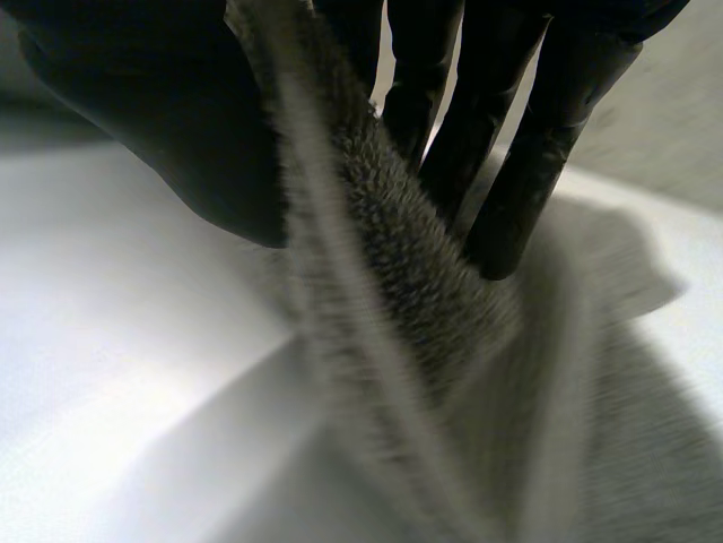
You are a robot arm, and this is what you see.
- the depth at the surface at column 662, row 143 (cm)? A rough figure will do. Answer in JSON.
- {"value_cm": 55}
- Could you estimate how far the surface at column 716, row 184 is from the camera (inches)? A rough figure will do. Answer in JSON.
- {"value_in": 21}
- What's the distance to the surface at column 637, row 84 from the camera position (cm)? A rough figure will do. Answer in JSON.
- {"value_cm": 55}
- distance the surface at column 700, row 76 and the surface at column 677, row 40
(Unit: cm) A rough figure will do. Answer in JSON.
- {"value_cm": 5}
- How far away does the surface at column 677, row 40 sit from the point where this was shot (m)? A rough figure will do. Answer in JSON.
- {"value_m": 0.51}
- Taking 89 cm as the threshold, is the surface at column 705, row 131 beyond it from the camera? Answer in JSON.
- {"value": false}
